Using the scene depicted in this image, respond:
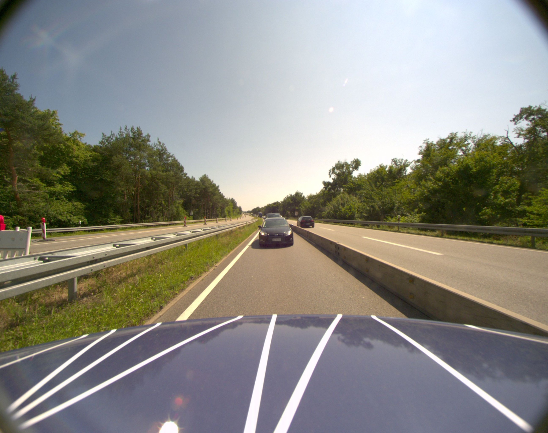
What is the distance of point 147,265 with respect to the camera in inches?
193

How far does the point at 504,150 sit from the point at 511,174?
519 centimetres

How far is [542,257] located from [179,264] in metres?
11.9

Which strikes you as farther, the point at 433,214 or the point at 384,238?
the point at 433,214

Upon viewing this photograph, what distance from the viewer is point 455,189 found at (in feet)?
47.0

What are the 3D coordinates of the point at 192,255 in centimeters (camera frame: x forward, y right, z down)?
(641, -277, 121)

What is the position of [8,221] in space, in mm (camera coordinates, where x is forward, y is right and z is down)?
(17299, -23957, 233)

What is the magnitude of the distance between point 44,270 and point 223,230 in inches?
323

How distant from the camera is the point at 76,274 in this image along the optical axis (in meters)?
2.76

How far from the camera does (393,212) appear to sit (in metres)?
24.5

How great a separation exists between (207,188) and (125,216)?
32.3 metres

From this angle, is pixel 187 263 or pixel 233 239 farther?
pixel 233 239

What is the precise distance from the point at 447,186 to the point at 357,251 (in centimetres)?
1305

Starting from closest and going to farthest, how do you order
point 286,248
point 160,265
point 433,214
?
point 160,265
point 286,248
point 433,214

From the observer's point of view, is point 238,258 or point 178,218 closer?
point 238,258

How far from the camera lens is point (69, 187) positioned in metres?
24.5

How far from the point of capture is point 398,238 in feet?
41.1

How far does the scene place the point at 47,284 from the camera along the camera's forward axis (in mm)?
2392

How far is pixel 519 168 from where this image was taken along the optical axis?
61.8ft

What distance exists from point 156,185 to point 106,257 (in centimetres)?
3628

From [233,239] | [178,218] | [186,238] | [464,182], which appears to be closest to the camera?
[186,238]

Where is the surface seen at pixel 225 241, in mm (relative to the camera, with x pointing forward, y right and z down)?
(10408, -2657, 1256)

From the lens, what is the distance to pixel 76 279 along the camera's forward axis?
9.31 ft
